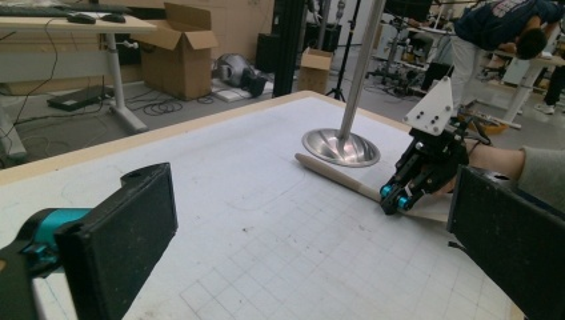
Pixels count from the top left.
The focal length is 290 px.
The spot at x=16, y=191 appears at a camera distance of 13.3 inches.
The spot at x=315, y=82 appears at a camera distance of 111.2 inches.
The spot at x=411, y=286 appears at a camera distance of 11.7 inches.
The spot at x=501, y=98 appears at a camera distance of 140.3 inches.
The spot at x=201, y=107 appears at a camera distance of 85.3 inches.
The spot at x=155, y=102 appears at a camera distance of 84.5 inches.
